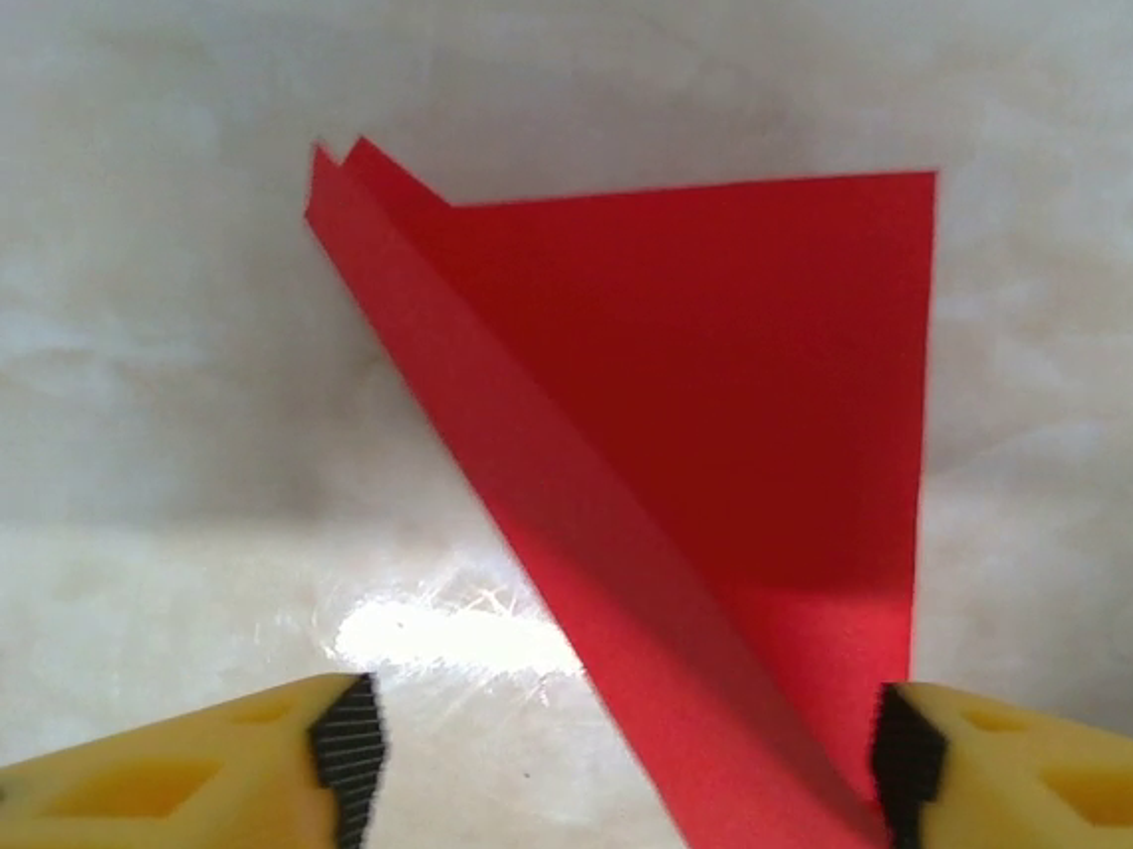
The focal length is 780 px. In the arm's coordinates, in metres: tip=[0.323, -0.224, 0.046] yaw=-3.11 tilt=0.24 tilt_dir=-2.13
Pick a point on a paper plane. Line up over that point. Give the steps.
Paper plane: at (737, 405)
Spot straight below the gripper: (603, 608)
Gap right in the picture ≈ 0.019 m
Gap up in the picture ≈ 0.031 m
Picture right, in the arm's axes = (cos(yaw), sin(yaw)) = (cos(-3.11), sin(-3.11)) = (-1.000, -0.032)
Picture up, in the arm's axes = (-sin(yaw), cos(yaw)) = (0.032, -1.000)
Move = gap right × picture right + gap up × picture up = 0.019 × (-1.000, -0.032) + 0.031 × (0.032, -1.000) = (-0.018, -0.032) m
Target = tip + move = (0.323, -0.224) + (-0.018, -0.032) = (0.305, -0.256) m
Distance to move = √((-0.018)² + (-0.032)²) = 0.037 m
Lined up before the move (within 0.02 m)? 0.037 ≥ 0.02, so no
